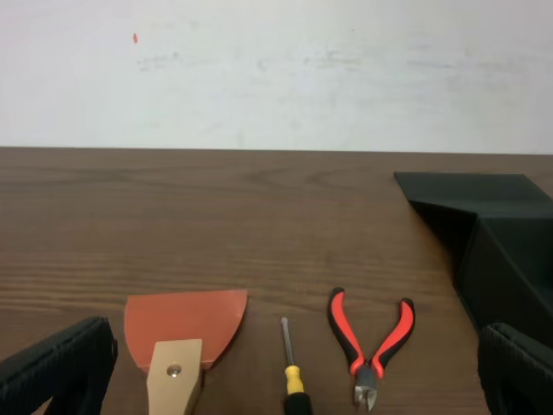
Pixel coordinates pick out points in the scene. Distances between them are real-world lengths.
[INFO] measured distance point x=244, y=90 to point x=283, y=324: 17 inches.
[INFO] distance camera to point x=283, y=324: 12 inches.
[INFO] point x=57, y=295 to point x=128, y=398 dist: 5 inches.
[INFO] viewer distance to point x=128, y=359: 11 inches.
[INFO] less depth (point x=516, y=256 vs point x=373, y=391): Point x=373, y=391.
